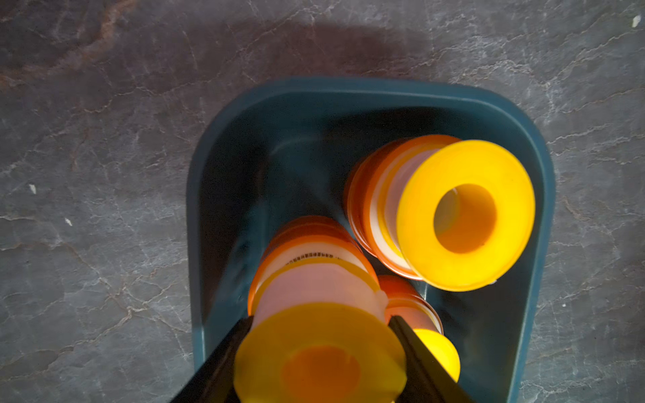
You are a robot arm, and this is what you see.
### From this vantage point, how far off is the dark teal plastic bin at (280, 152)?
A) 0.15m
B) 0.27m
A

